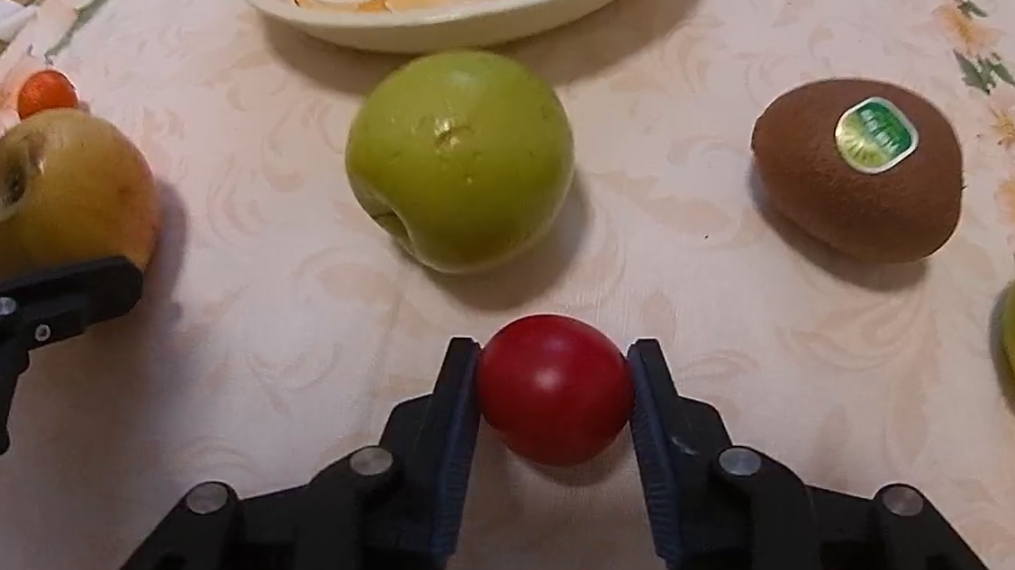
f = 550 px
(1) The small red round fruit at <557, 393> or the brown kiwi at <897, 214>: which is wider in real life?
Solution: The brown kiwi.
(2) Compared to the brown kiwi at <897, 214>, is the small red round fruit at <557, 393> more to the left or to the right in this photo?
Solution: Left.
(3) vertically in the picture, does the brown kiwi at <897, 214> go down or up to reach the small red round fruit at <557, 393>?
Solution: Down.
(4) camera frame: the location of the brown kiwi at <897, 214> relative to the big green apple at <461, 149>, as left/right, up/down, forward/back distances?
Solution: Right by 10.3 cm, down by 1.3 cm and forward by 0.6 cm.
